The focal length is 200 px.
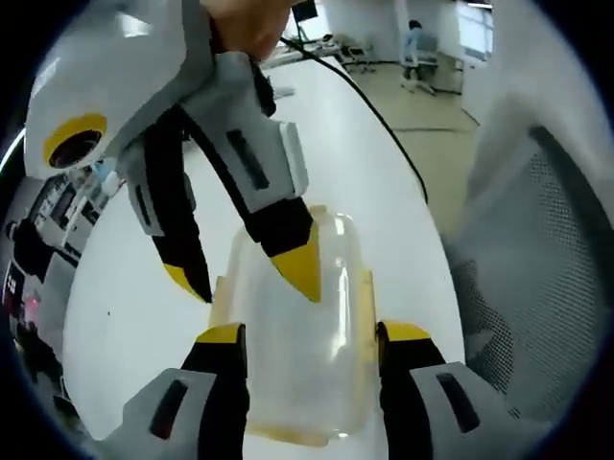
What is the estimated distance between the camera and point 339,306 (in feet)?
0.633

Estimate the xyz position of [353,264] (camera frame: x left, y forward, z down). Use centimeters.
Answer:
(-4.5, 21.6, 3.6)

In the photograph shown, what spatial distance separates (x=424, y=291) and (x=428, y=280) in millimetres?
14

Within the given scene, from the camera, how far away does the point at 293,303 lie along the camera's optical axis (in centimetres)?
20.4

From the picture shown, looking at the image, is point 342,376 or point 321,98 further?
point 321,98

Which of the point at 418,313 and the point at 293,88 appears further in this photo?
the point at 293,88

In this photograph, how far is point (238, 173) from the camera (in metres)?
0.073

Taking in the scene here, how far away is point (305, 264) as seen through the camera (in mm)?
95

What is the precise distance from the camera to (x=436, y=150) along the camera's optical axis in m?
1.427

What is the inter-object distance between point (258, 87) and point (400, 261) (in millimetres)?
204

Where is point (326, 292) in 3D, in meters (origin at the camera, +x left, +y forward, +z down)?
(-0.015, 0.204, 0.064)

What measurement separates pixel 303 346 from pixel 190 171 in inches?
19.28

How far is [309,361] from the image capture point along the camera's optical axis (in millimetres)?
165

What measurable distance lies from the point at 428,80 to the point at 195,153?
3.437 metres

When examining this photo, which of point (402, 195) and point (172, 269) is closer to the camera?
point (172, 269)

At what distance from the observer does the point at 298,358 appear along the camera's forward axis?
0.553 feet

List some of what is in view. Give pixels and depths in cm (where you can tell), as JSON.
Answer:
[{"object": "white table", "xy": [385, 182], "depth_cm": 27.4}, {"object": "clear container", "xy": [302, 335]}]

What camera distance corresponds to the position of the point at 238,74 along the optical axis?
53 mm
